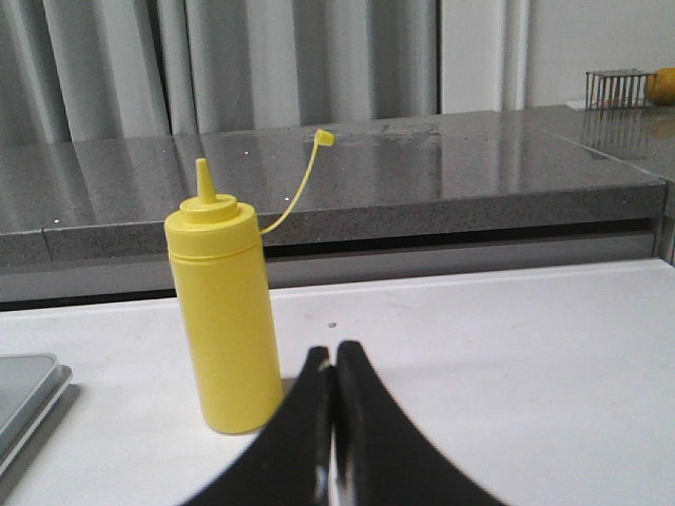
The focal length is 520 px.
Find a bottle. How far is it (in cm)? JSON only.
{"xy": [216, 260], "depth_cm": 32.6}
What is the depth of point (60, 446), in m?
0.397
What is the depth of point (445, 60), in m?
1.134
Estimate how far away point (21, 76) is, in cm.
114.4
